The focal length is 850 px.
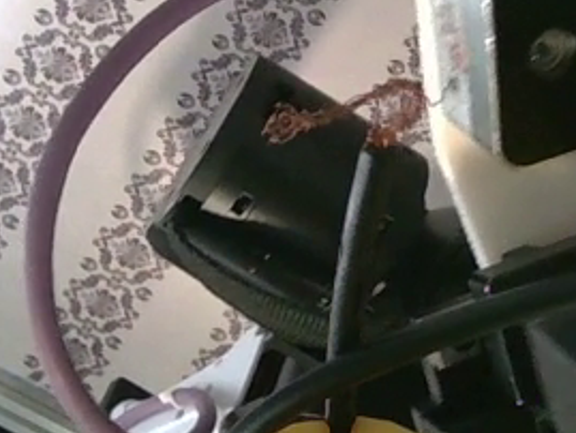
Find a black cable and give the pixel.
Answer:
[356,249]

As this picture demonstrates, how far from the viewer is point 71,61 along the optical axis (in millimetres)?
705

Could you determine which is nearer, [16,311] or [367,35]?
[367,35]

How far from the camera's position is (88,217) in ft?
2.508

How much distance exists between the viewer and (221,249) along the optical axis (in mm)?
227

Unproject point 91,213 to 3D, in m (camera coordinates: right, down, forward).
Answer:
(-0.175, -0.004, 0.762)

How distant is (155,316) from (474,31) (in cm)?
68.0

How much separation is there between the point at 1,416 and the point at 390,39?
503 millimetres

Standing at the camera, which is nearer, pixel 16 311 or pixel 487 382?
pixel 487 382

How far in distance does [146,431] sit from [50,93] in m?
0.383

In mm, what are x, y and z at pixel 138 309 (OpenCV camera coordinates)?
(-138, 85, 796)

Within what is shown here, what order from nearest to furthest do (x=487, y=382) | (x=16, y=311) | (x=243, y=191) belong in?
(x=487, y=382) → (x=243, y=191) → (x=16, y=311)

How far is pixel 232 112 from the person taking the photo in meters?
0.215

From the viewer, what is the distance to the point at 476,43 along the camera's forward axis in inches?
5.83

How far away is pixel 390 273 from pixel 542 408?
7.8cm

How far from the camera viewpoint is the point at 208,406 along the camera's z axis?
36.4 centimetres

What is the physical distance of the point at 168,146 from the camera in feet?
2.407

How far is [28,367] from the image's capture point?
82.0 cm
